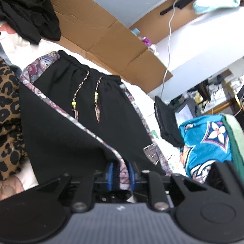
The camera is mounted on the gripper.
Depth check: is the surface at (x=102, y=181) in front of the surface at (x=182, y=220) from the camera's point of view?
nope
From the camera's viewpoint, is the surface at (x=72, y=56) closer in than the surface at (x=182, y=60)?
yep
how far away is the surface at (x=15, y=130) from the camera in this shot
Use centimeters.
17.2 cm
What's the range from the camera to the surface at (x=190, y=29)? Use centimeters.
72.2 cm
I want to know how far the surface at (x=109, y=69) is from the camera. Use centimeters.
69.1 cm
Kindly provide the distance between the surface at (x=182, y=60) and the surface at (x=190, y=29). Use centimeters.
30.9 cm
